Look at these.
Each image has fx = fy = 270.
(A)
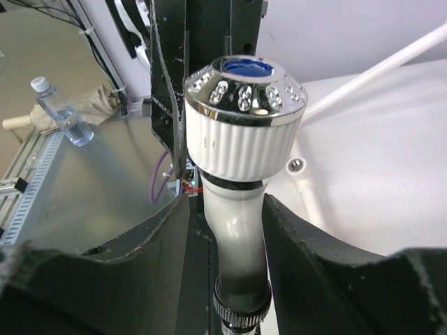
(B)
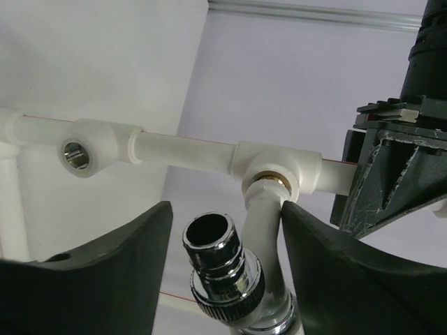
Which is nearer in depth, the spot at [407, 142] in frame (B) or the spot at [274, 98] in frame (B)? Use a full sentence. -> Between the spot at [274, 98] in frame (B) and the spot at [407, 142] in frame (B), the nearer to the camera turns out to be the spot at [407, 142] in frame (B).
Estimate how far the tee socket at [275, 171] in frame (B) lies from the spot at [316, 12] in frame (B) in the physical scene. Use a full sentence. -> The Euclidean distance from the spot at [316, 12] in frame (B) to the tee socket at [275, 171] in frame (B) measures 786 mm.
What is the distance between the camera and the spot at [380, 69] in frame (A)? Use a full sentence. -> The image puts the spot at [380, 69] in frame (A) at a depth of 512 mm.
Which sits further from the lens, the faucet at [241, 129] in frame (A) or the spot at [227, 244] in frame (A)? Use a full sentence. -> Between the spot at [227, 244] in frame (A) and the faucet at [241, 129] in frame (A), the object deeper in the scene is the spot at [227, 244] in frame (A).
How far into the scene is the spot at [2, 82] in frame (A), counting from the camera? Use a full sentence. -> Relative to the camera, the spot at [2, 82] in frame (A) sits at a depth of 1101 mm.
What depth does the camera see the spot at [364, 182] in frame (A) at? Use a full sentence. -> The estimated depth of the spot at [364, 182] in frame (A) from the camera is 511 mm.
